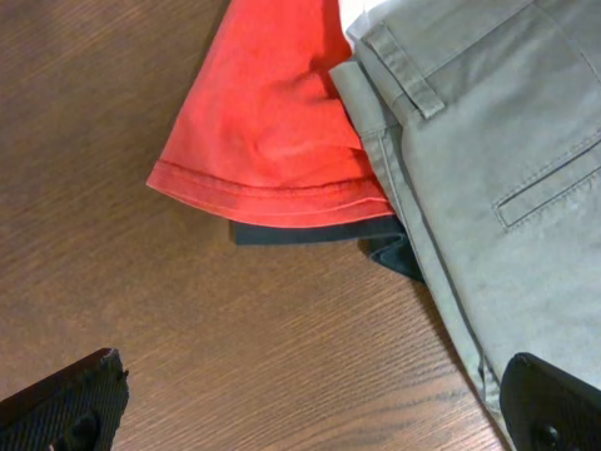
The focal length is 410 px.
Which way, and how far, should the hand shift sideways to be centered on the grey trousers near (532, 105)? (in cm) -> right by 10.0 centimeters
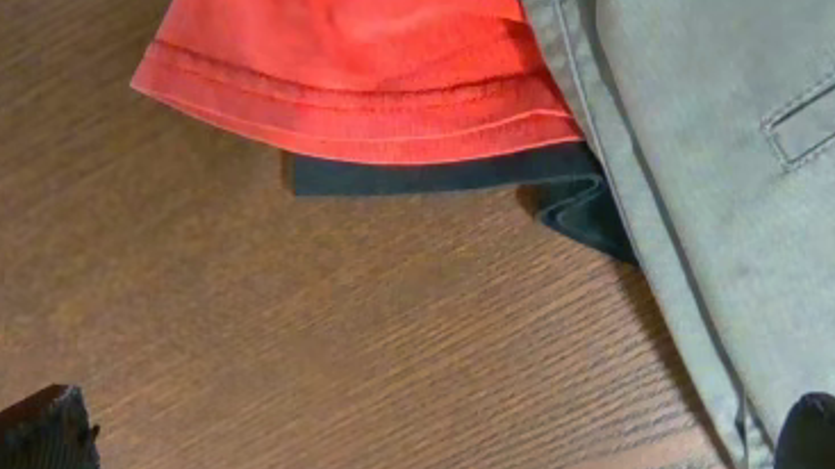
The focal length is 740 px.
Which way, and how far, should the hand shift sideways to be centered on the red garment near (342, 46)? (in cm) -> left by 2.8 centimeters
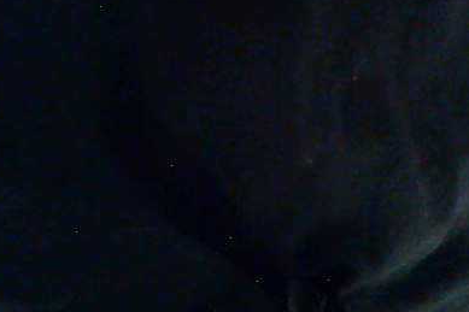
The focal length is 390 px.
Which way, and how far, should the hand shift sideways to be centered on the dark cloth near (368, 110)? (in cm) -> right by 2.7 centimeters
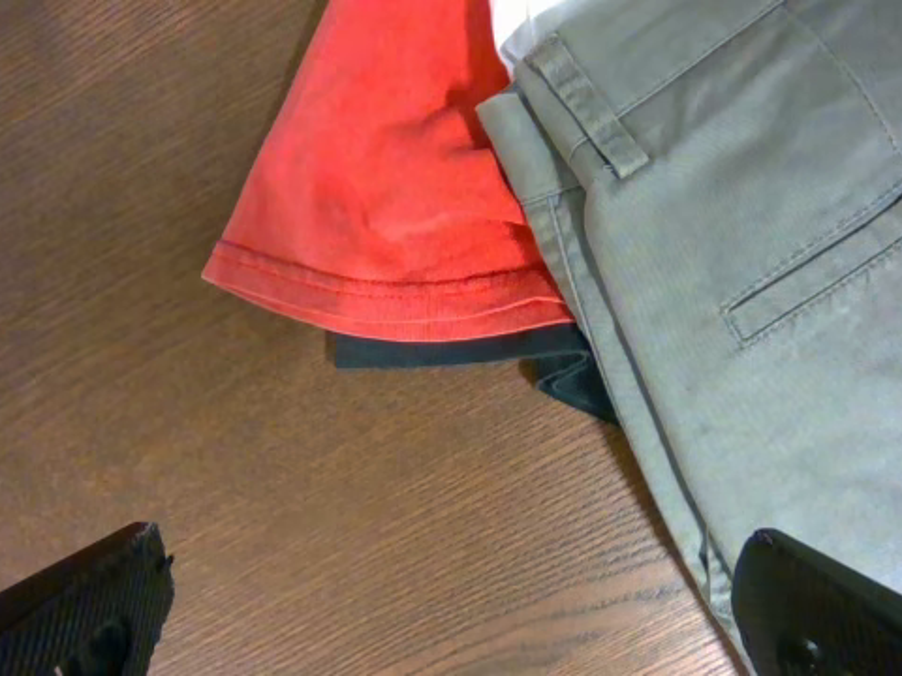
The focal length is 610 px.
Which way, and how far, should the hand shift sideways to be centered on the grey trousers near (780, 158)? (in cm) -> right by 10.0 centimeters
